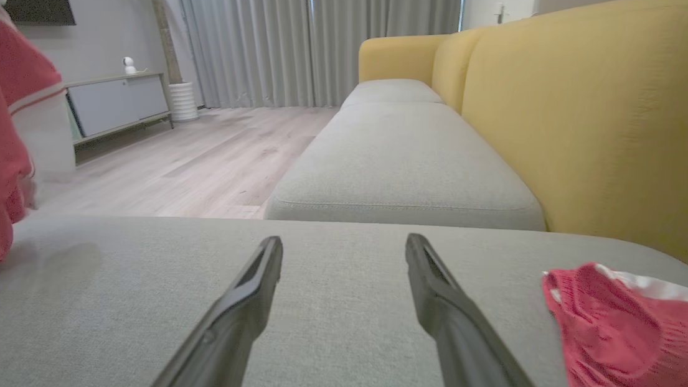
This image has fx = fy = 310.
* **the spot at (461,9) distance from lens:** 3.2 meters
* **the spot at (129,83) depth:** 2.4 meters
* **more distant of the spot at (507,362) / the spot at (412,146):** the spot at (412,146)
* **dist the spot at (507,362) to the spot at (263,157):** 2.0 meters
* **Euclidean the spot at (179,259)–the spot at (335,102):** 3.6 meters
* **lens-to-spot at (179,259) distance:** 0.4 meters
* **viewer distance to the spot at (335,102):** 3.7 meters
* **the spot at (263,157) camera range:** 2.0 meters
